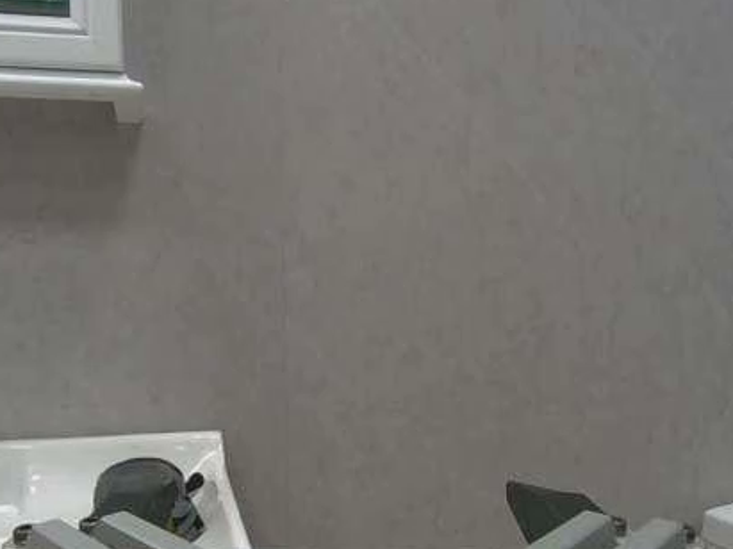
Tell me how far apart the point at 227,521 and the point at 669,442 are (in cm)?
69.2

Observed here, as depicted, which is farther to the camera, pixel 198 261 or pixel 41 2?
pixel 198 261

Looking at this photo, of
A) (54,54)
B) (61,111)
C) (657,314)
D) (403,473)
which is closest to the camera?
(54,54)

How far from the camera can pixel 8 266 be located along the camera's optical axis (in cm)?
75.1

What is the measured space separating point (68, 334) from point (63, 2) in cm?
35.1

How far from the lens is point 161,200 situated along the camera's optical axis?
80.5 centimetres

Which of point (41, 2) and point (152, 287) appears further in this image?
point (152, 287)

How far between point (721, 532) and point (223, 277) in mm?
759

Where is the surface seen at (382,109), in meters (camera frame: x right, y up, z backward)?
(0.017, 0.202, -0.887)

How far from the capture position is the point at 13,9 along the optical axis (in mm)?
696

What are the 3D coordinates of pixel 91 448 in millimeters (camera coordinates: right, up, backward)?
(-309, -195, -747)

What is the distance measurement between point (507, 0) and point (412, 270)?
0.37 meters

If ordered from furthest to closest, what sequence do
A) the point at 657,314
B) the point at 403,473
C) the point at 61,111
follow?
the point at 657,314
the point at 403,473
the point at 61,111

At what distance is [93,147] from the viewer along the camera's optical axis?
78.3 centimetres

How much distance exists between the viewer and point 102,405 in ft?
2.55

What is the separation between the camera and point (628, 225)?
3.238 ft

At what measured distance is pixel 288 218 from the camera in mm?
849

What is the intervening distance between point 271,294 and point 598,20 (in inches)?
22.30

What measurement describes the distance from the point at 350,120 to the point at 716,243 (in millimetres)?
553

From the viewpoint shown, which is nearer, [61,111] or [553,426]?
[61,111]

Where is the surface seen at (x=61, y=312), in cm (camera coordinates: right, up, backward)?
(-34.8, -4.3, -76.7)

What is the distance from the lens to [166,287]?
0.80 meters

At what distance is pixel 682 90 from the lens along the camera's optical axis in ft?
3.32
